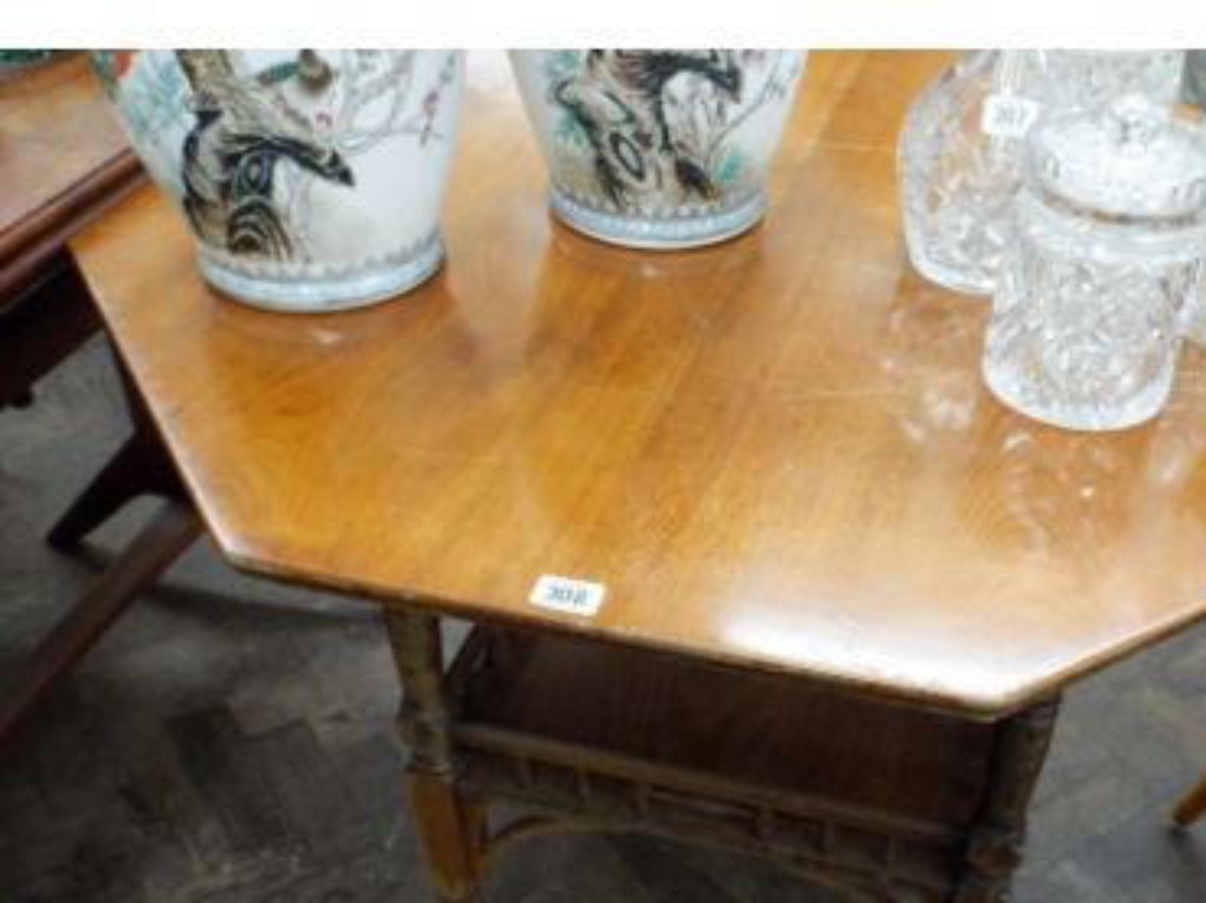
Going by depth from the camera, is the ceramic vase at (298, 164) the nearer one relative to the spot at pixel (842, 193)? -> Yes.
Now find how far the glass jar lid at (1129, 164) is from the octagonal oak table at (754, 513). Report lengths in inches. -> ~12.7 in.
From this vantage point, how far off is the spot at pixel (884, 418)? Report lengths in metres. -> ~1.294 m.
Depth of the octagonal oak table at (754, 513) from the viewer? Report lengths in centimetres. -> ~121.9 cm.
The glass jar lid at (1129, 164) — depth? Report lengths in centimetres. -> ~123.5 cm.
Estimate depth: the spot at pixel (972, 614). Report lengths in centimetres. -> ~116.3 cm.
